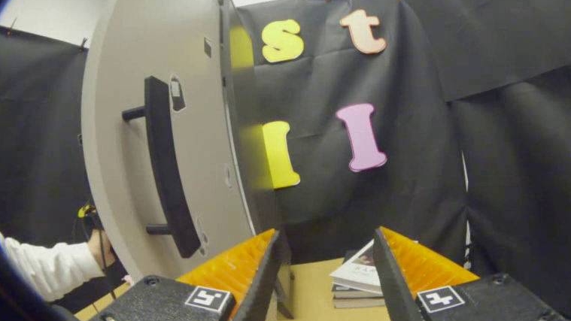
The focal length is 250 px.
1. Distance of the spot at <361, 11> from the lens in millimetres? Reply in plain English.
408 mm.
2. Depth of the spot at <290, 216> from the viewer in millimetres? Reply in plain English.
455 mm.
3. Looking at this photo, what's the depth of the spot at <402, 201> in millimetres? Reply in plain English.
423 mm.
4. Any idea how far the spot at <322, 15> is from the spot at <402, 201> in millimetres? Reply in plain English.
Just about 480 mm.
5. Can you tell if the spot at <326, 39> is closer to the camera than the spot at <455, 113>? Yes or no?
No.
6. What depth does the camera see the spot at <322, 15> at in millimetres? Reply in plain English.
Its depth is about 435 mm.
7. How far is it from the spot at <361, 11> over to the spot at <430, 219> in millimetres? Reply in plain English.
I'd say 530 mm.
